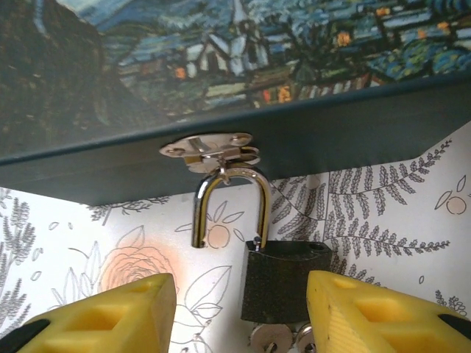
gripper approach offset of the padlock @ (277, 265): 9 mm
sideways alignment to the padlock @ (277, 265): Right by 13 mm
